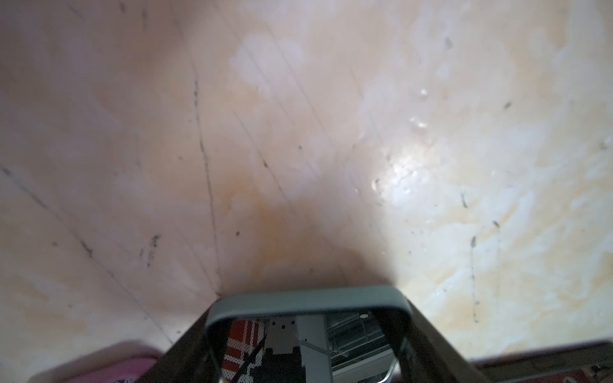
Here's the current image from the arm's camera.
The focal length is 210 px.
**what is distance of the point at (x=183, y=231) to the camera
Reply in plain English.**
The distance from the camera to the point at (x=183, y=231) is 0.081 meters.

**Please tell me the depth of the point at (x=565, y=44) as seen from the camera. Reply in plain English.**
The point at (x=565, y=44) has a depth from the camera of 0.066 meters.

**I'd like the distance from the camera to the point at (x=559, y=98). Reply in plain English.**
The estimated depth of the point at (x=559, y=98) from the camera is 0.071 meters.

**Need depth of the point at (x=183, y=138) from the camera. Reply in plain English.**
From the lens, the point at (x=183, y=138) is about 0.069 meters away.

